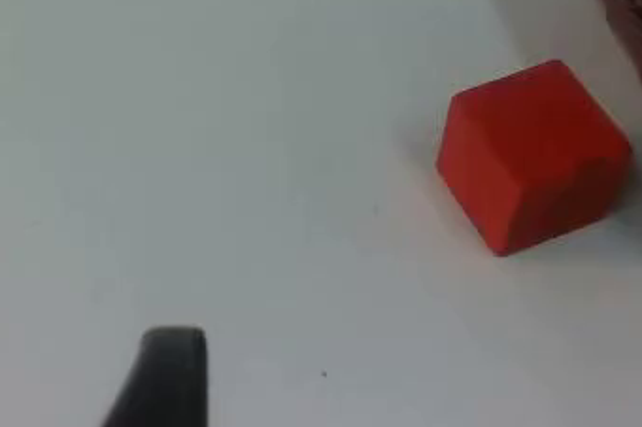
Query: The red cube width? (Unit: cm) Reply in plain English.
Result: I'd say 7.0 centimeters.
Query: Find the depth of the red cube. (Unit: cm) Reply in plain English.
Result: That's 42.8 centimeters.
